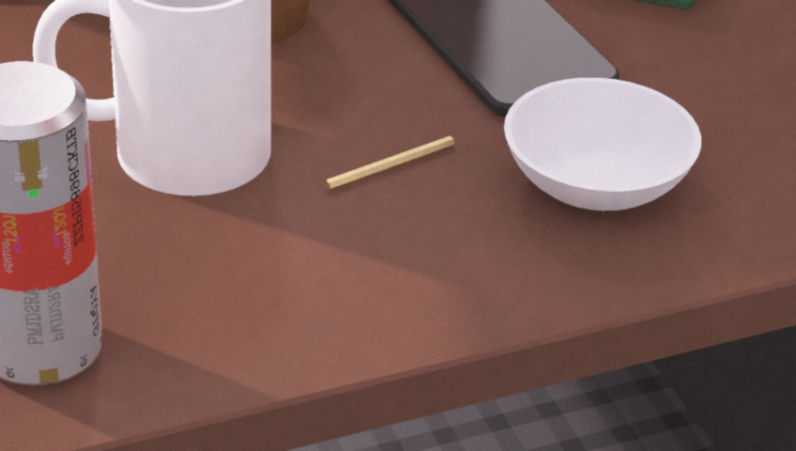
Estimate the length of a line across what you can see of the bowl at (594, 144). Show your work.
Physical size ≈ 9.2 cm
Opposite edges: (508, 144), (700, 144)
Apparent size = 700 - 508 = 192 px
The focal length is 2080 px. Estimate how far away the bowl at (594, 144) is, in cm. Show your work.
Depth = focal length · physical size / apparent size = 2080 · 9.2 / 192 = 99.7 cm
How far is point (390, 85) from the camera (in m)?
1.071
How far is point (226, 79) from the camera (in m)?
0.956
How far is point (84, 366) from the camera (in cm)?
88.2
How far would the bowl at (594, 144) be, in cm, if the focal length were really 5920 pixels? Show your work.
Depth = focal length · physical size / apparent size = 5920 · 9.2 / 192 = 283.7 cm
